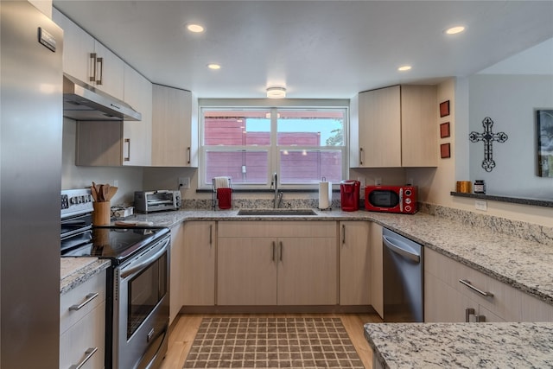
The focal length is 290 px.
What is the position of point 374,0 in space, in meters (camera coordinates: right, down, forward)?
(0.49, -0.91, 1.44)

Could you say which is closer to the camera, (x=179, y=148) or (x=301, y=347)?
(x=301, y=347)

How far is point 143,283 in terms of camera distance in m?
1.64

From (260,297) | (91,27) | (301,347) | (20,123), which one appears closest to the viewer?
(20,123)

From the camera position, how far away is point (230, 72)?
2.43 metres

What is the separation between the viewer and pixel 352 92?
9.86ft

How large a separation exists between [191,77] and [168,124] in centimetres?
56

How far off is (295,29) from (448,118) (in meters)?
1.73

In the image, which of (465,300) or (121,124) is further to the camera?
(121,124)

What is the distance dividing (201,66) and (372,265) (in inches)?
86.6

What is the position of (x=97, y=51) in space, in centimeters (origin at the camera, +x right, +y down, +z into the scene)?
(-116, -86, 188)

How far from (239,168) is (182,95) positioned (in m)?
0.99

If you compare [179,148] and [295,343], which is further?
[179,148]

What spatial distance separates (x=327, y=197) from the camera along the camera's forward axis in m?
3.06

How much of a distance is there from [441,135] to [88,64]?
9.40 feet

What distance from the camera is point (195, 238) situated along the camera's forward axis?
257cm

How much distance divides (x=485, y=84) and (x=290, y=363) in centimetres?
303

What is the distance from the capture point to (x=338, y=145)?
340 centimetres

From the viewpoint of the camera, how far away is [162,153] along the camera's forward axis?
2.86 m

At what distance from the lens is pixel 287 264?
8.50 feet

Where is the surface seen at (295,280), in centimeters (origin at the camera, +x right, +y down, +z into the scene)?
(17, 85, 259)

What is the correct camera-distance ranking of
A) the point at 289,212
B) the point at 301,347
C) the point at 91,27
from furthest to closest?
the point at 289,212, the point at 301,347, the point at 91,27

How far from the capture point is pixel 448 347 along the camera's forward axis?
23.7 inches
